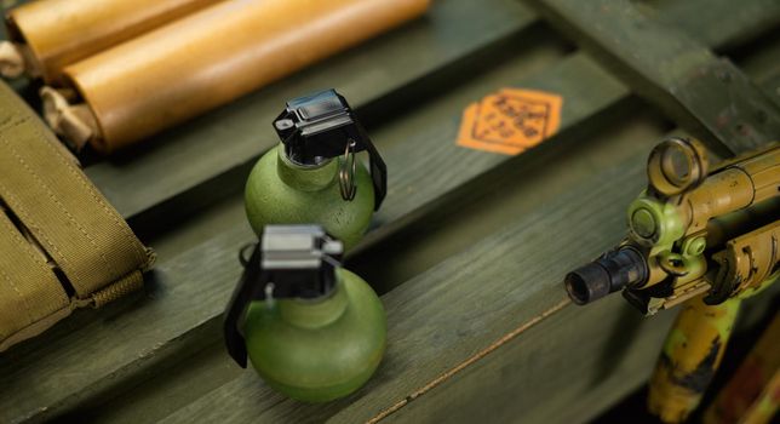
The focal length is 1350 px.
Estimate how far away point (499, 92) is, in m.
0.81
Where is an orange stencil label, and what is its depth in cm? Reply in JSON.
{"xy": [510, 120], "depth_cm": 79.4}
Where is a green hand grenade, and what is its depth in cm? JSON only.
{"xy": [304, 316], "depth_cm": 60.1}
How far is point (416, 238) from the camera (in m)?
0.75
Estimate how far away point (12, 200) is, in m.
0.69
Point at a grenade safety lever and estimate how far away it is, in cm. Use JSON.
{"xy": [281, 275], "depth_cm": 57.7}
